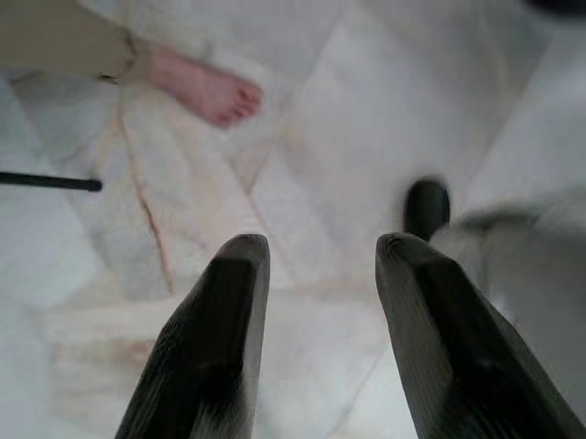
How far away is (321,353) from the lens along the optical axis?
26.36 inches

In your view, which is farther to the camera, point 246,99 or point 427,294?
point 246,99

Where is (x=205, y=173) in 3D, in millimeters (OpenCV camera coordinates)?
(-168, -86, 696)

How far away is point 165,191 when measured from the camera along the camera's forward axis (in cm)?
71.3

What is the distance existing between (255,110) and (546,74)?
48.0cm

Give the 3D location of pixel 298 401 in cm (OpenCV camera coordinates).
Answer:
(0.3, 33.3, 68.1)

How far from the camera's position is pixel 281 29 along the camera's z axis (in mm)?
662

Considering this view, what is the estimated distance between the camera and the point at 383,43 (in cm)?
63.6

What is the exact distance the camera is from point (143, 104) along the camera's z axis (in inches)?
28.27

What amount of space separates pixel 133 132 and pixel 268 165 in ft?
0.922

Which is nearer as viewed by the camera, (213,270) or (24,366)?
(213,270)

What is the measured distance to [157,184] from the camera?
2.345ft

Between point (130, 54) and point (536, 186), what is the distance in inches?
26.26

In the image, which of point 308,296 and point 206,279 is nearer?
point 206,279

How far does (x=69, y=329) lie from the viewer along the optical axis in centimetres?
79.9

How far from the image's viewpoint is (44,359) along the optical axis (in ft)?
2.721

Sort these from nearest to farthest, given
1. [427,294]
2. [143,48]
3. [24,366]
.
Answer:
1. [427,294]
2. [143,48]
3. [24,366]

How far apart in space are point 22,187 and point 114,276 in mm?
298

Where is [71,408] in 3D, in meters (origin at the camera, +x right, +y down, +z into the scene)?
(-0.500, 0.422, 0.832)

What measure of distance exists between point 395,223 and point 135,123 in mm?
525

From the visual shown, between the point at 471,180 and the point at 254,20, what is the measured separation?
0.471 meters

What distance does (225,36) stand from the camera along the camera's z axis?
0.678m

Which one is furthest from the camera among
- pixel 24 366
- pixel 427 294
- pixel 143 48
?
pixel 24 366
